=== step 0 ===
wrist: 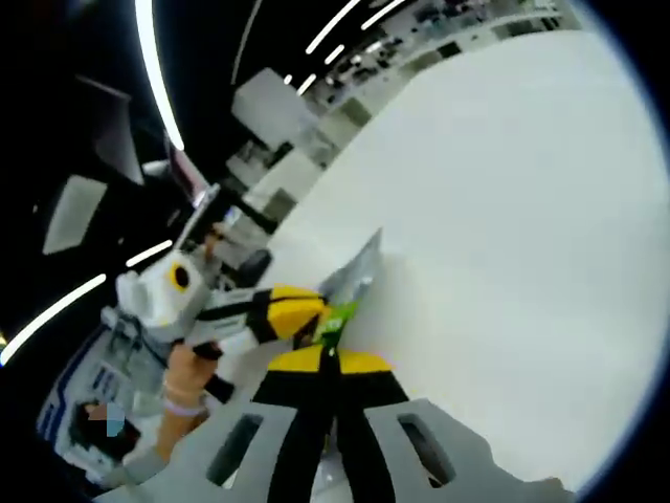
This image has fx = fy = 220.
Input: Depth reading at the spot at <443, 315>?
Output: Close to 11.2 cm.
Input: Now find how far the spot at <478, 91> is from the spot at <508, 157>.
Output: I'd say 21.8 cm.
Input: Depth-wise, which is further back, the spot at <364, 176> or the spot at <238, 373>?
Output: It's the spot at <364, 176>.
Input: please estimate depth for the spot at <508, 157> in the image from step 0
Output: It's 13.1 cm away.
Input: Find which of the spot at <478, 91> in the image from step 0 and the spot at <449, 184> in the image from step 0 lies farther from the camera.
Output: The spot at <478, 91> in the image from step 0 is farther.
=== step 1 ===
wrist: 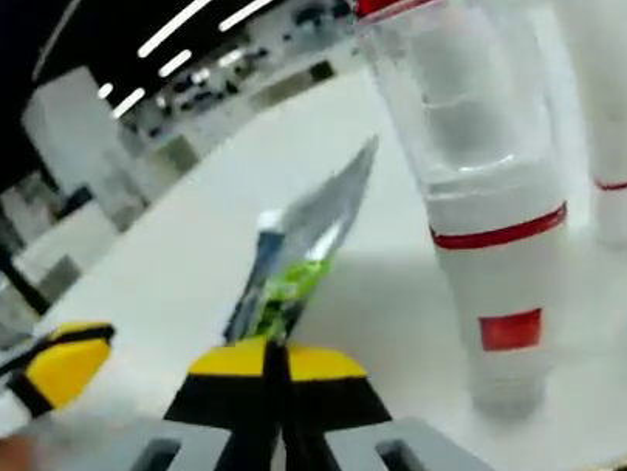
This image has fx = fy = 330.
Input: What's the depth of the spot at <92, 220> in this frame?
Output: Close to 173.0 cm.
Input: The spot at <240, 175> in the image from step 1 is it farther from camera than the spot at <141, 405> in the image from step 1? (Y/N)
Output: Y
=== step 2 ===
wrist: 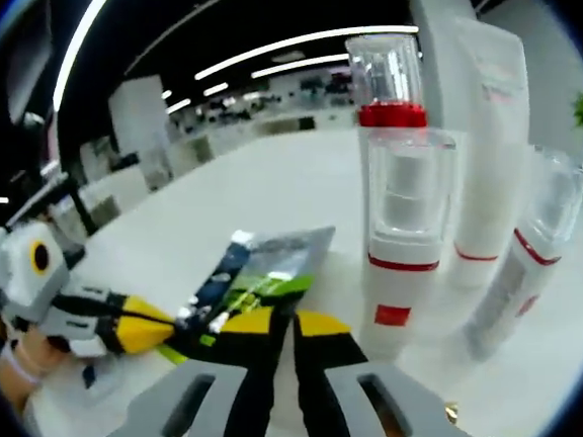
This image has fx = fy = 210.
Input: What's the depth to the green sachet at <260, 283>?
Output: Depth: 17.2 cm.
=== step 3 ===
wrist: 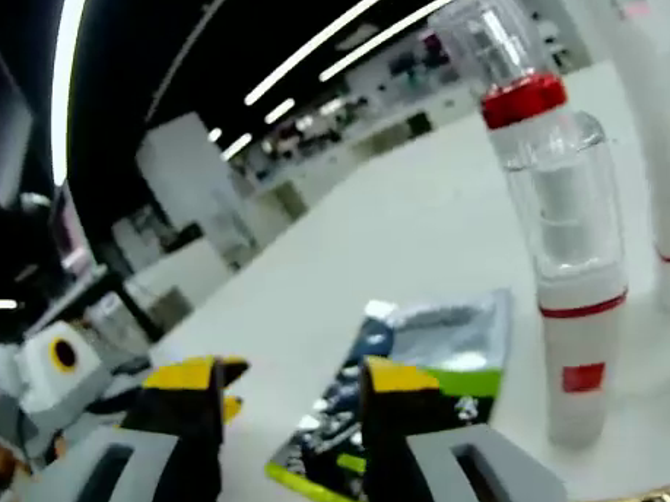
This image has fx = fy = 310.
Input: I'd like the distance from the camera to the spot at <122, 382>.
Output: 18.6 cm from the camera.
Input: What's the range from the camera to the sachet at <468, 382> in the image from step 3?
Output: It's 14.7 cm away.
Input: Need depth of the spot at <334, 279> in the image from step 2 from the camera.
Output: I'd say 17.0 cm.
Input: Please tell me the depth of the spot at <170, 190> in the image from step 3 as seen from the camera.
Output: Roughly 386.8 cm.
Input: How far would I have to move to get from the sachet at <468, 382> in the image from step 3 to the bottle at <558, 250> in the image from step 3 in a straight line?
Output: About 11.4 cm.
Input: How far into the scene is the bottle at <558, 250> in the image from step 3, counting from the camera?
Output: Looks like 6.0 cm.
